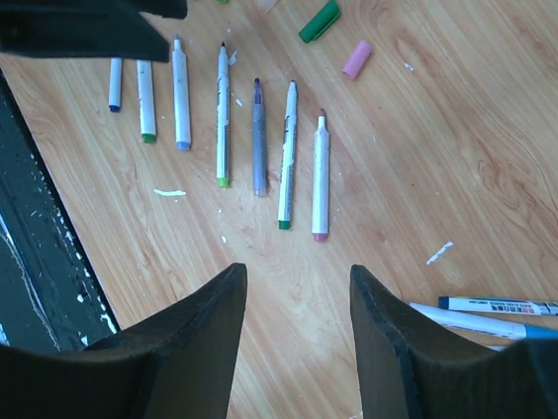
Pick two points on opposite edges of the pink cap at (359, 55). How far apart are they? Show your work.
Physical size ≈ 3.2 cm
Edge pixels: (347, 75), (368, 43)
Apparent size = √((368 - 347)² + (75 - 43)²) = 38 px
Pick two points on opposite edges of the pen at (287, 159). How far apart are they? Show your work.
Physical size ≈ 13.0 cm
Edge pixels: (283, 229), (292, 81)
Apparent size = √((292 - 283)² + (229 - 81)²) = 148 px
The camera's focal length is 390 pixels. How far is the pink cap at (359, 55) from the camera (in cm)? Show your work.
Depth = focal length · physical size / apparent size = 390 · 3.2 / 38 = 32.8 cm
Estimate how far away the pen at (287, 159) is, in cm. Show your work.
Depth = focal length · physical size / apparent size = 390 · 13.0 / 148 = 34.3 cm
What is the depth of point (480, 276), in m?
0.303
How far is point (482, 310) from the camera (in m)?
0.294
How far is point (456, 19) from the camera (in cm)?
31.3
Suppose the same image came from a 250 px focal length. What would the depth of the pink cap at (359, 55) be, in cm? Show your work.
Depth = focal length · physical size / apparent size = 250 · 3.2 / 38 = 21.1 cm
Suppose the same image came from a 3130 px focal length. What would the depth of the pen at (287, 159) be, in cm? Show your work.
Depth = focal length · physical size / apparent size = 3130 · 13.0 / 148 = 274.9 cm
